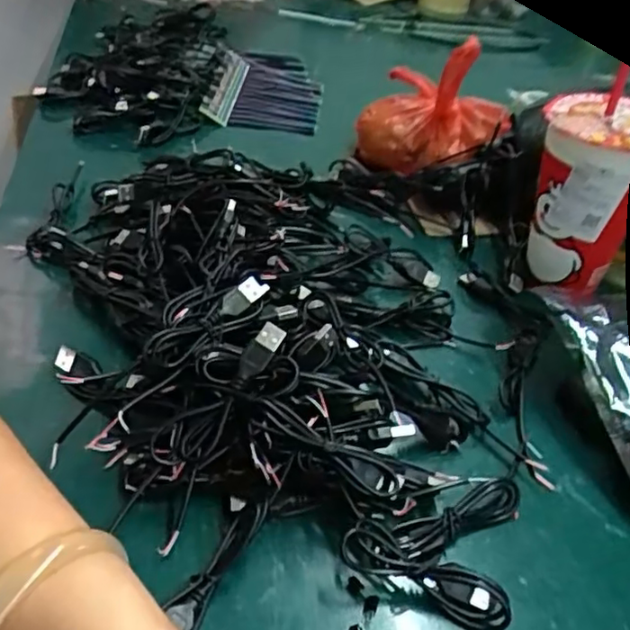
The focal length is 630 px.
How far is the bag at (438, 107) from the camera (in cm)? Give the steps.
Opposite edges: (362, 162), (501, 104)
Real size ≈ 14.8 cm
Size in the image = √((501 − 362)² + (162 − 104)²) = 151 px
Distance = focal length × real size ÷ size in the image = 630 × 14.8 ÷ 151 = 61.7 cm
